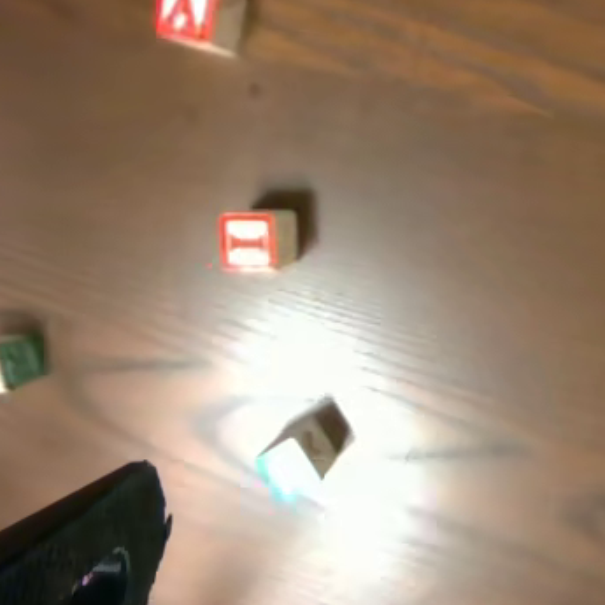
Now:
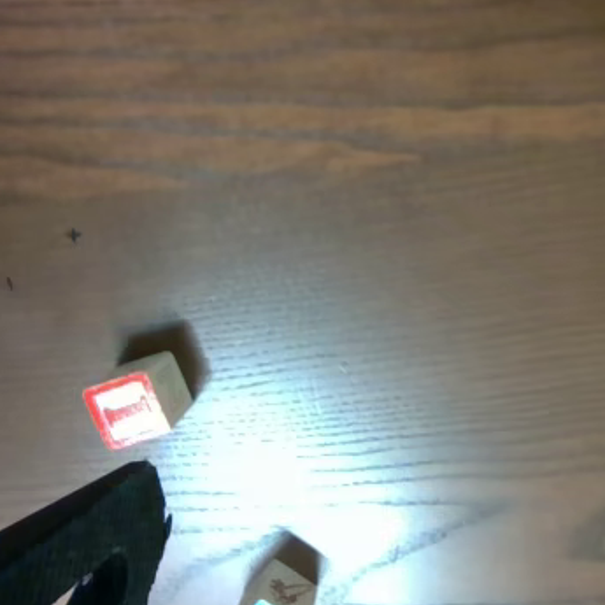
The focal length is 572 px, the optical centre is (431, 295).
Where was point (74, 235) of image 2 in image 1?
[254, 90]
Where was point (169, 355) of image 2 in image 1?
[292, 213]
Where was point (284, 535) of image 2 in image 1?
[328, 400]
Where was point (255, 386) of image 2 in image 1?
[348, 265]
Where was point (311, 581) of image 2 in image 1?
[335, 447]
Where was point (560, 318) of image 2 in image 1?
out of view
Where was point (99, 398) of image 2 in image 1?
[229, 224]
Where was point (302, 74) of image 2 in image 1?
[481, 12]
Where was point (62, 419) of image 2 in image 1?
[192, 236]
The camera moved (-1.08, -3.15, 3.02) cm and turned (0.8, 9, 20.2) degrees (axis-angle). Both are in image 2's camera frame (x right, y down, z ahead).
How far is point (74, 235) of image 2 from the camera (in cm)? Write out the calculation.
Same point in image 1: (254, 90)
Lens distortion: small
Without the rotation = (254, 90) rotated by (-0.8, -9, -20.2) degrees = (88, 179)
Shift in y = 179 - 235 = -56 px
Pixels from centre = 179 - 295 = -116 px
Depth = (focal length * move down - pixels from centre * move ahead) / shift = (572 * (-3.15) - (-116) * 3.02) / (-56) = (-1801.8 - (-350.32)) / (-56) = -1451.48 / (-56) = 25.9 cm
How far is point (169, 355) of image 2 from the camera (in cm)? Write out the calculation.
Same point in image 1: (292, 213)
Lens distortion: small
Without the rotation = (292, 213) rotated by (-0.8, -9, -20.2) degrees = (174, 289)
Shift in y = 289 - 355 = -66 px
Pixels from centre = 289 - 295 = -6 px
Depth = (focal length * move down - pixels from centre * move ahead) / shift = (572 * (-3.15) - (-6) * 3.02) / (-66) = (-1801.8 - (-18.12)) / (-66) = -1783.68 / (-66) = 27.0 cm
